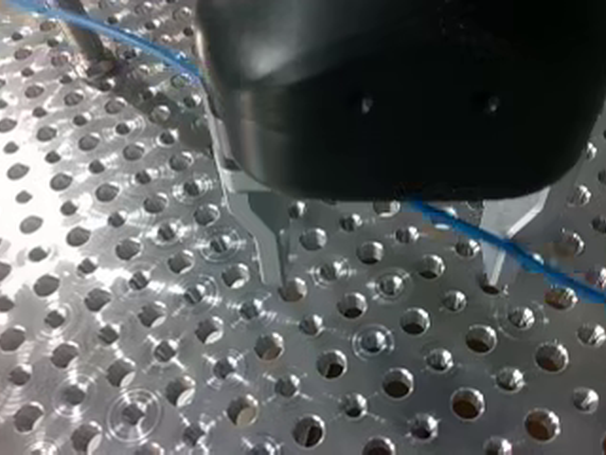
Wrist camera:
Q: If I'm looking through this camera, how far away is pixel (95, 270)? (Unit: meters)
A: About 0.201 metres.
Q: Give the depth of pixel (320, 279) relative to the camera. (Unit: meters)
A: About 0.186 metres.
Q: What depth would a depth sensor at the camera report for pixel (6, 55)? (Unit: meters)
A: About 0.273 metres.
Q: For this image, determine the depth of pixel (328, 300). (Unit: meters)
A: About 0.181 metres.
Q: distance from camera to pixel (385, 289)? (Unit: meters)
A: About 0.182 metres.
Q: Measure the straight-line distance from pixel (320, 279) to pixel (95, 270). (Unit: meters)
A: About 0.077 metres.
